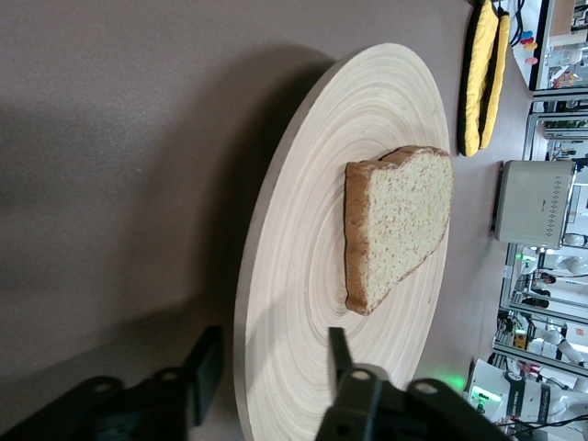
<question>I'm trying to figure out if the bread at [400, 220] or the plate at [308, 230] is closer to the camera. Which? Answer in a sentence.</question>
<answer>The nearer one is the plate.</answer>
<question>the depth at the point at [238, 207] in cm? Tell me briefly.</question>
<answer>19.2 centimeters or so.</answer>
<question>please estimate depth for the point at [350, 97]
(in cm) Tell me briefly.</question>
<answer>Estimated at 20.4 centimeters.</answer>
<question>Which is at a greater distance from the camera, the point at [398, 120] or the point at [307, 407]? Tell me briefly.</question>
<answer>The point at [398, 120].</answer>
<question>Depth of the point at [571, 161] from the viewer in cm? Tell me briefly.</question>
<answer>Looks like 95.8 centimeters.</answer>
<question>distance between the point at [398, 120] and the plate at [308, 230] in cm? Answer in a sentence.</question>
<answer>I'd say 12.5 centimeters.</answer>
